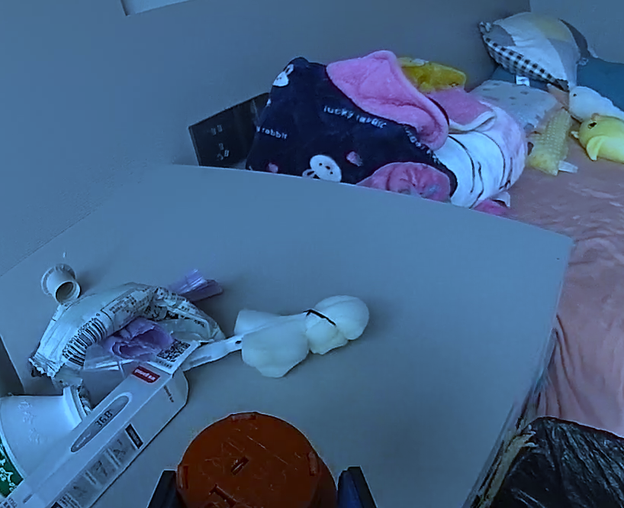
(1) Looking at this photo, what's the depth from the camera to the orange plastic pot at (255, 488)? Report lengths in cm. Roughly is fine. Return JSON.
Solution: {"result_cm": 10}
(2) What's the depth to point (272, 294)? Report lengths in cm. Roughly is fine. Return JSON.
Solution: {"result_cm": 33}
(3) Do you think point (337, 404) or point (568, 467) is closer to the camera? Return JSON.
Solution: {"result": "point (337, 404)"}
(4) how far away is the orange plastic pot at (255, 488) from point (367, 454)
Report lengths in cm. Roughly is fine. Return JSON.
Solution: {"result_cm": 12}
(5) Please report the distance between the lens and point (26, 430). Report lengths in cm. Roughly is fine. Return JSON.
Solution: {"result_cm": 20}
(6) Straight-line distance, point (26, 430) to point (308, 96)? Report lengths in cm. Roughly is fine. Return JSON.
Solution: {"result_cm": 53}
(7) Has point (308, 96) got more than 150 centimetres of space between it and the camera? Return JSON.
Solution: {"result": false}
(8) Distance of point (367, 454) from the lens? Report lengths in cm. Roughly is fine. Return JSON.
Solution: {"result_cm": 21}
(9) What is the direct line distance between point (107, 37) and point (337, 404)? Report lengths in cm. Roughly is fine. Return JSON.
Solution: {"result_cm": 49}
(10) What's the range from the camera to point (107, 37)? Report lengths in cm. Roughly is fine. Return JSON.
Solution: {"result_cm": 48}
